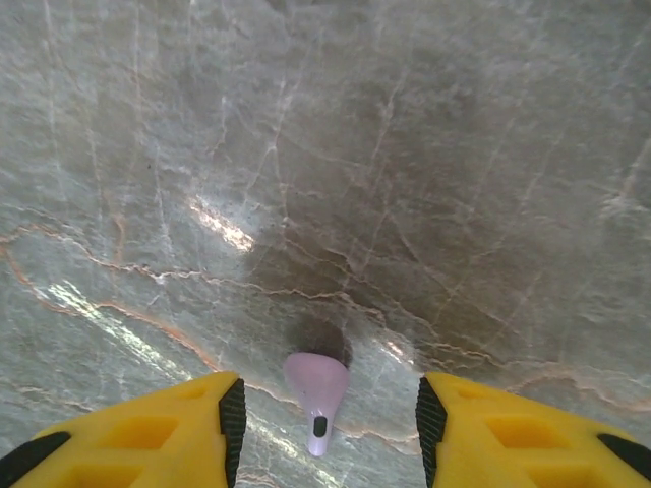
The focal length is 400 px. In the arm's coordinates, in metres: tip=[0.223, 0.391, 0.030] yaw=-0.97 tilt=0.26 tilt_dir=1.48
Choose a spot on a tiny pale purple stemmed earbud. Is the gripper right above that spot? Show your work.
Tiny pale purple stemmed earbud: at (317, 378)
Spot straight below the gripper: (331, 390)
Offset right in the picture ≈ -0.003 m
Offset up in the picture ≈ 0.003 m
Picture right, in the arm's axes = (cos(yaw), sin(yaw)) = (cos(-0.97), sin(-0.97)) = (0.565, -0.825)
Picture up, in the arm's axes = (-sin(yaw), cos(yaw)) = (0.825, 0.565)
Move = offset right × picture right + offset up × picture up = -0.003 × (0.565, -0.825) + 0.003 × (0.825, 0.565) = (0.001, 0.004) m
Target = tip + move = (0.223, 0.391) + (0.001, 0.004) = (0.224, 0.395) m
Distance to move = √(0.001² + 0.004²) = 0.004 m
Lined up (within 0.02 m)? 0.004 < 0.02, so yes
